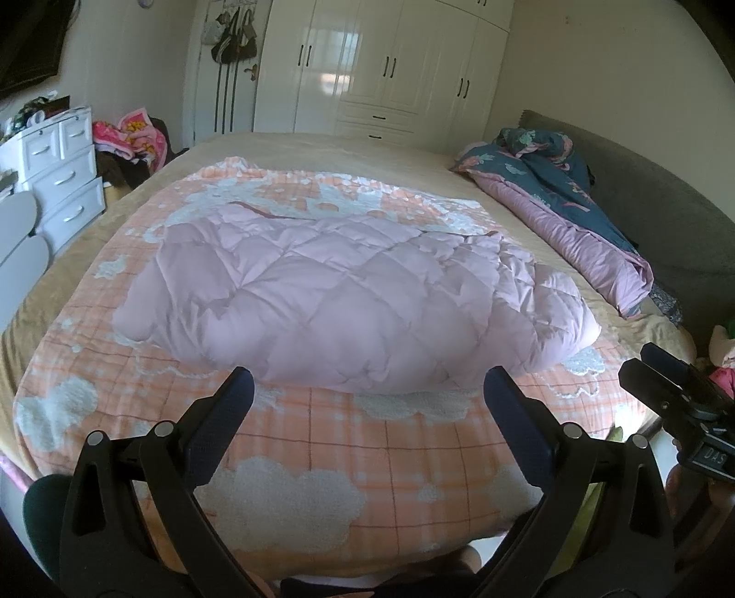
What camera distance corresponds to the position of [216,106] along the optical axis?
2.32 m

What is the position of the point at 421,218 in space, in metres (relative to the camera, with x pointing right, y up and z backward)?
(0.142, 0.196, -0.715)

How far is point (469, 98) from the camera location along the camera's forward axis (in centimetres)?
229.0

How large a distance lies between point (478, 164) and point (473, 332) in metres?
1.23

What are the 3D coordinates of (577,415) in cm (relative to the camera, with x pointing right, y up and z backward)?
(29.4, -17.0, -28.8)

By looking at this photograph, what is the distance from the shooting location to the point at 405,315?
0.25m

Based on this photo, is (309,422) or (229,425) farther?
(309,422)

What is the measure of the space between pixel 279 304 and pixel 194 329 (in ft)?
0.24

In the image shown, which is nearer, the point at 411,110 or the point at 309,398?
the point at 309,398

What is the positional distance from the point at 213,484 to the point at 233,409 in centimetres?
17.0

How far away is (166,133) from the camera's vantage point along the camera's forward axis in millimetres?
1519

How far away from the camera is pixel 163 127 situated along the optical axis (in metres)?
1.49

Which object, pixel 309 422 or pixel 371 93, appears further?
pixel 371 93

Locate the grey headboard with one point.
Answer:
(666, 203)

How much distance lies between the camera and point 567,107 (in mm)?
1455

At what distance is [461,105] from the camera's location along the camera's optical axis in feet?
7.67

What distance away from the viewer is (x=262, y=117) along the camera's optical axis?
7.092 ft

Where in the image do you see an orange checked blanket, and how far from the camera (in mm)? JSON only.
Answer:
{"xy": [368, 451], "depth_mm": 238}

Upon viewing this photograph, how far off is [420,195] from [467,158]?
690 millimetres
